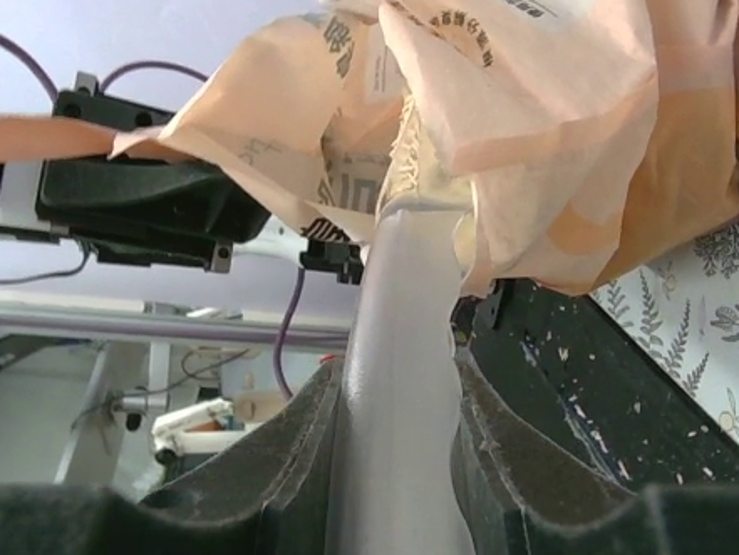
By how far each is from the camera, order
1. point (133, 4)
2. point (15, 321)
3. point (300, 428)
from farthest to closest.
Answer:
point (15, 321), point (133, 4), point (300, 428)

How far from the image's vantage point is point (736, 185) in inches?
9.24

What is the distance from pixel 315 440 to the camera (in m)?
0.096

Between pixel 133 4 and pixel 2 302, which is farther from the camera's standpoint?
pixel 2 302

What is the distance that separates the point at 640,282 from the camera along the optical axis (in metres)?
0.332

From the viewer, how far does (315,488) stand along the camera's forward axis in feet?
0.294

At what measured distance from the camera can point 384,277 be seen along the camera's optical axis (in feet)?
0.475

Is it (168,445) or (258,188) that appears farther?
(168,445)

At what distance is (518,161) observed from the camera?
0.164m

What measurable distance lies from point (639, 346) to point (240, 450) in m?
0.289

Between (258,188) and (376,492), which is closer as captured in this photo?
(376,492)

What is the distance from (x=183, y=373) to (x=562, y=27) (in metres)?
0.961

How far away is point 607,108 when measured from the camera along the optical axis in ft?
0.547

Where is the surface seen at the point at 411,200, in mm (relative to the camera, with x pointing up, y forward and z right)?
(19, 162, 10)

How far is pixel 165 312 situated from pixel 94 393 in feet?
0.542

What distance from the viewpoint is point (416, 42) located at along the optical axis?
17.4 centimetres

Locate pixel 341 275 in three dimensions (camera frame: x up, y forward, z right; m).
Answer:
(0.001, 0.560, -0.023)

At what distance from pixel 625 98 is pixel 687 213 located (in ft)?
0.286

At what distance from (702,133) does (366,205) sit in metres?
0.125

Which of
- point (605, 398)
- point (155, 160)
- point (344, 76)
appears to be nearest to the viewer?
point (344, 76)

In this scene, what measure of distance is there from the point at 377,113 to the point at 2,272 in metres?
0.786

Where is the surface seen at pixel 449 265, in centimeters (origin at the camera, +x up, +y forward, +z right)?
(0.3, 14.9, 1.8)

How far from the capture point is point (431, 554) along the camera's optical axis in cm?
10.1
